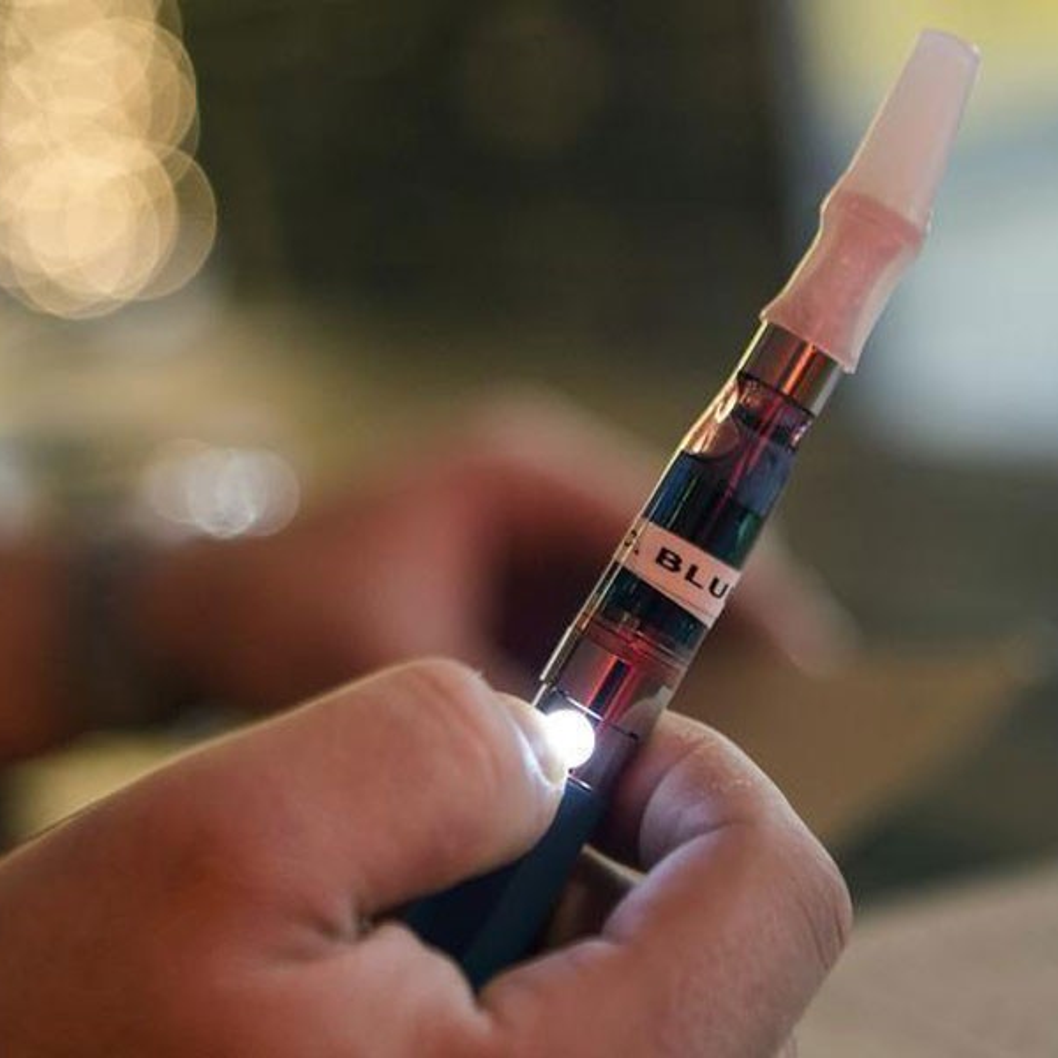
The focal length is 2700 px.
What depth does the camera see the clear plastic cap near 879,203 at? (Unit: meters) A rough figure will do. Leave out the unit.

0.26

In the actual world, the vape pen near 716,503 is how far from the clear plastic cap near 879,203? (Unit: meters) A rough figure will do. Leave out the unit.

0.03

Work out how far the vape pen near 716,503 is from the camera's viewpoint. (Unit: meters) A rough figure will do. Leave out the unit.

0.26

Distance of pixel 729,804 relative to pixel 314,873? (Unit: meters) A rough figure will do. Leave out the unit.

0.04

Tell me the distance from the camera to pixel 362,737. (Unit: meters) A rough figure will do. Leave out the unit.

0.23

